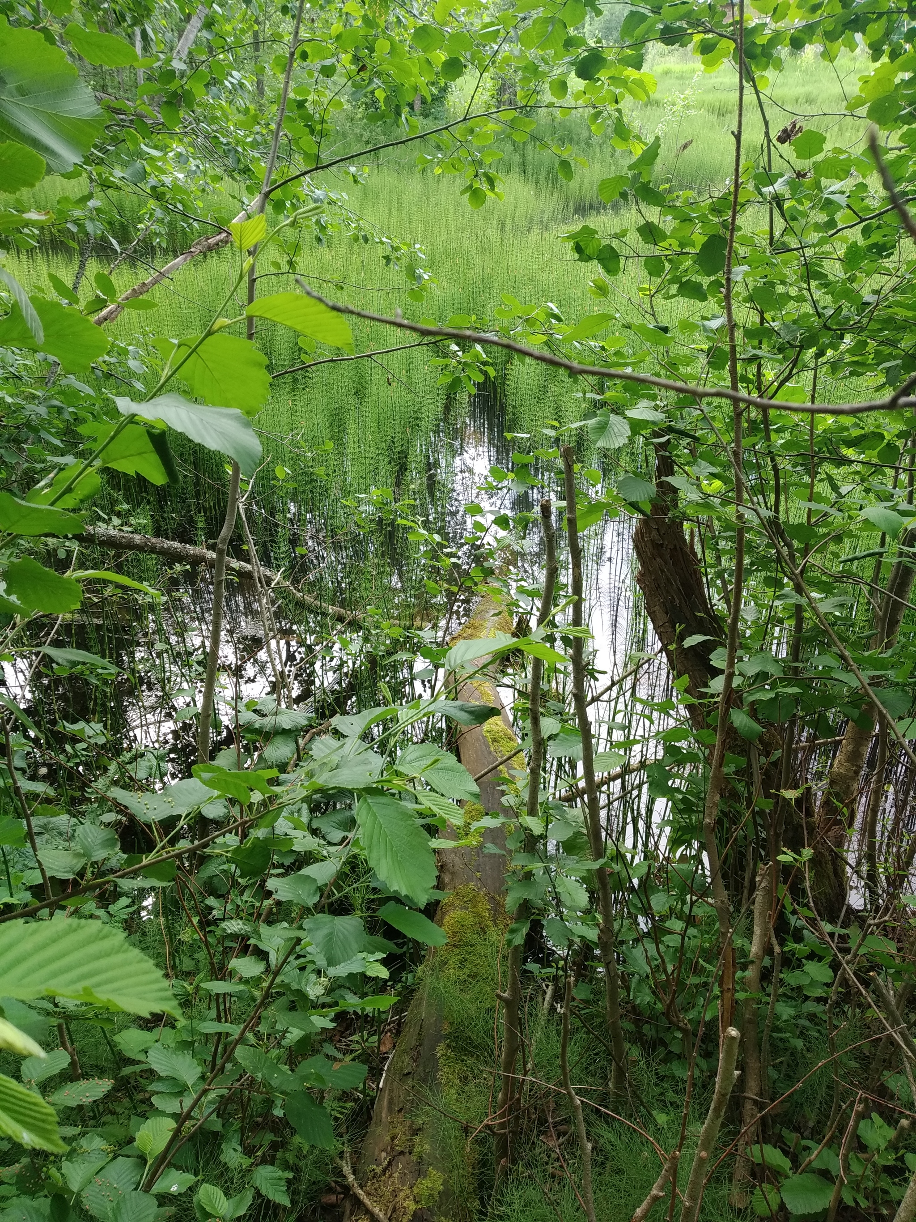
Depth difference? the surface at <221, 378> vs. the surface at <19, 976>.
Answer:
Around 0.136 m.
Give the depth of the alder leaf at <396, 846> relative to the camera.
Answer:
Around 0.586 m.
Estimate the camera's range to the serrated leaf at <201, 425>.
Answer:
Around 0.491 m.
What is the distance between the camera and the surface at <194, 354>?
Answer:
Around 0.537 m.
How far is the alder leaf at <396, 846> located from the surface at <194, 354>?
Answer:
Around 0.361 m.
